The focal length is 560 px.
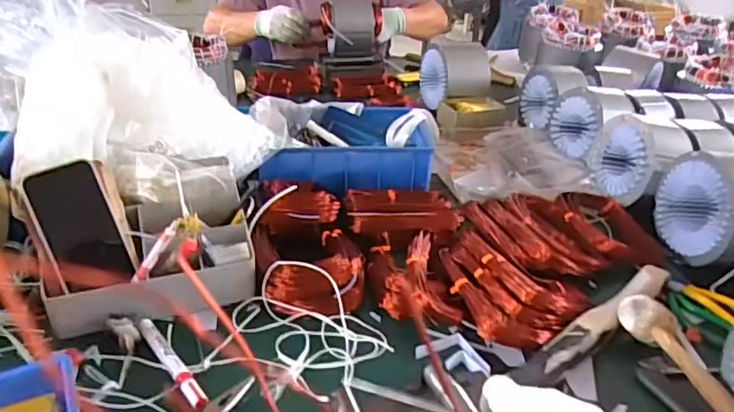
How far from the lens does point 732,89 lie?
1236mm

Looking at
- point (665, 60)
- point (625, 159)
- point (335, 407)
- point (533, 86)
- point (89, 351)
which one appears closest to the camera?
point (335, 407)

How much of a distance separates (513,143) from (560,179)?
0.484 feet

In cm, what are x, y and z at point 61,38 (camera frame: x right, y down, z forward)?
(-38.0, -20.9, 69.3)

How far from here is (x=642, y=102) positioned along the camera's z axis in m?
1.033

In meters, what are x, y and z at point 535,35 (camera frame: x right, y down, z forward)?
(0.482, -0.488, 1.588)

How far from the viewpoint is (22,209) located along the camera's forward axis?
0.592 metres

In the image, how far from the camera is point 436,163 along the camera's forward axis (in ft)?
3.189

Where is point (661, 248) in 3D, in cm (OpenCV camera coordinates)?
(42.8, 6.1, 80.9)

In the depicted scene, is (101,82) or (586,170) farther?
(586,170)

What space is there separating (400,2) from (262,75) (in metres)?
0.558

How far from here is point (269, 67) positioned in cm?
152.6

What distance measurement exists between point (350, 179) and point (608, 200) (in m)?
0.419

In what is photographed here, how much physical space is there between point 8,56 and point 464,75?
844mm

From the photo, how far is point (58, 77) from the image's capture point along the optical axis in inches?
26.72

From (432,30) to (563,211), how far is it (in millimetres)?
1007

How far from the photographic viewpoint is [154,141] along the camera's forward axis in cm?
72.5

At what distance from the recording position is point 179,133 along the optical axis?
2.433ft

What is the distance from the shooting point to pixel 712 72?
1.254m

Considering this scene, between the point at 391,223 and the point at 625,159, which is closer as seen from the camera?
the point at 391,223

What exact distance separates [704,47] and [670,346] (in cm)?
122.2

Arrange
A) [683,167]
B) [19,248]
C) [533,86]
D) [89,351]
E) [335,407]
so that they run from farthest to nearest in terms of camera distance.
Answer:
[533,86], [683,167], [19,248], [89,351], [335,407]

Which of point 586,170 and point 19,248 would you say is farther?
point 586,170
